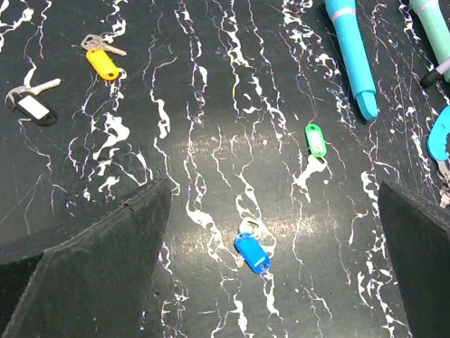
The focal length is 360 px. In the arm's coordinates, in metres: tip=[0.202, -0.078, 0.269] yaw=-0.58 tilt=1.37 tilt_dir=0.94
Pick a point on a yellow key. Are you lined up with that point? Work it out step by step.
Yellow key: at (100, 61)
Where the gripper would land, going straight down: (209, 274)
Offset right in the image ≈ -0.155 m
Offset up in the image ≈ 0.237 m
Image right, in the arm's axes = (cos(yaw), sin(yaw)) = (cos(-0.58), sin(-0.58)) = (0.836, -0.548)
Image up, in the arm's axes = (-sin(yaw), cos(yaw)) = (0.548, 0.836)
Move = offset right × image right + offset up × image up = -0.155 × (0.836, -0.548) + 0.237 × (0.548, 0.836) = (0.000, 0.283) m
Goal = tip + move = (0.202, -0.078) + (0.000, 0.283) = (0.202, 0.205) m
Distance to move = √(0.000² + 0.283²) = 0.283 m
Lined up (within 0.02 m)? 0.283 ≥ 0.02, so no
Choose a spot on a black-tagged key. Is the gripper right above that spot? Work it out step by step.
Black-tagged key: at (41, 114)
Where the gripper would land, going straight down: (209, 274)
Offset right in the image ≈ -0.199 m
Offset up in the image ≈ 0.156 m
Image right, in the arm's axes = (cos(yaw), sin(yaw)) = (cos(-0.58), sin(-0.58)) = (0.836, -0.548)
Image up, in the arm's axes = (-sin(yaw), cos(yaw)) = (0.548, 0.836)
Move = offset right × image right + offset up × image up = -0.199 × (0.836, -0.548) + 0.156 × (0.548, 0.836) = (-0.081, 0.239) m
Goal = tip + move = (0.202, -0.078) + (-0.081, 0.239) = (0.121, 0.161) m
Distance to move = √((-0.081)² + 0.239²) = 0.252 m
Lined up (within 0.02 m)? 0.252 ≥ 0.02, so no
